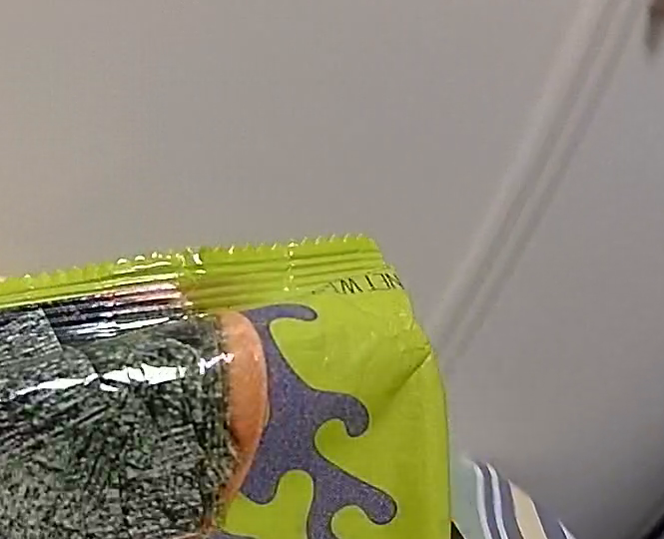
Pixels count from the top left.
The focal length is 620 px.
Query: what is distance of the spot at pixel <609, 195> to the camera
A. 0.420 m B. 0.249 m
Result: A
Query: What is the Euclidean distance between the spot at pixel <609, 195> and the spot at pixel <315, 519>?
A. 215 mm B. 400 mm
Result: B
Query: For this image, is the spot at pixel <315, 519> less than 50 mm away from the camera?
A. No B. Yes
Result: A
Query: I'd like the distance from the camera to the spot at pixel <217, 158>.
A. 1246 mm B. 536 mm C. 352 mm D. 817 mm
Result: C
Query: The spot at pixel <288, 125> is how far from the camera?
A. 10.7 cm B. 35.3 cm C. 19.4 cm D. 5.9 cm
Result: B
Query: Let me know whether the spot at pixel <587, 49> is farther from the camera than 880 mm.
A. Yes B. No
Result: B
